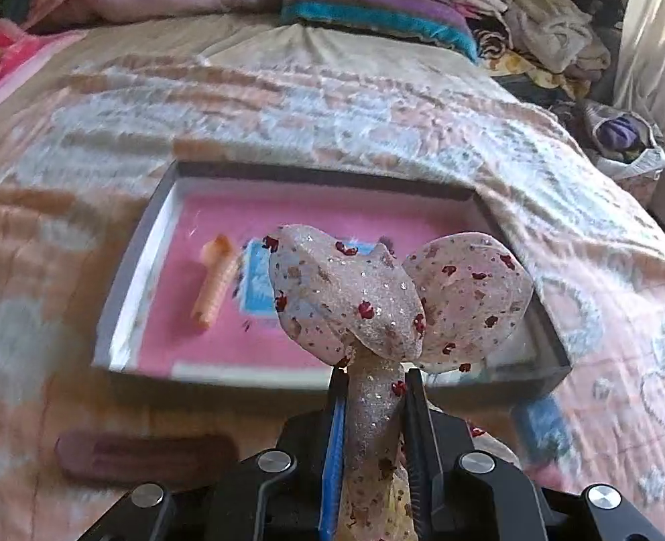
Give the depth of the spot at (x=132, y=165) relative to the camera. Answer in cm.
approximately 39.8 cm

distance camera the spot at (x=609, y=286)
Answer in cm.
approximately 37.5 cm

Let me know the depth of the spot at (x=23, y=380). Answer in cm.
approximately 20.9 cm

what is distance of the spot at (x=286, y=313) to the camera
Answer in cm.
approximately 11.3 cm

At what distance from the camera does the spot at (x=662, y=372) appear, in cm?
approximately 30.2 cm

